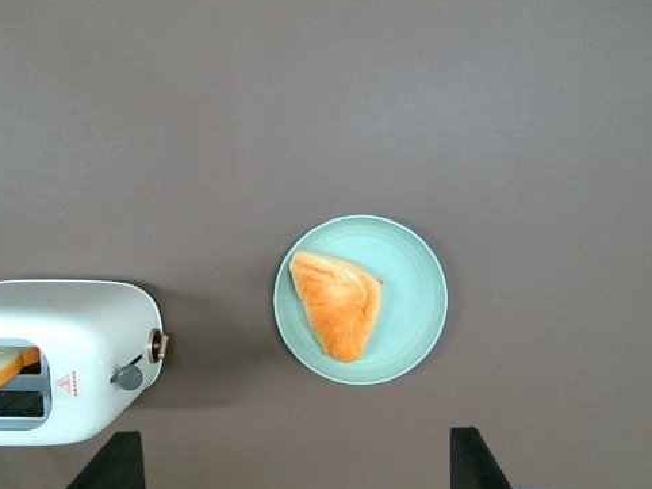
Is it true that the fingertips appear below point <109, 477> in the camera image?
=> No.
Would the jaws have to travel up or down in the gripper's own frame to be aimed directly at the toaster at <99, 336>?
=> It's down.
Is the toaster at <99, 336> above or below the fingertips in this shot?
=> In the shot, the toaster at <99, 336> is above the fingertips.
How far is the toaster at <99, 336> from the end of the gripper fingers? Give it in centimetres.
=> 39.0 centimetres from the fingertips.
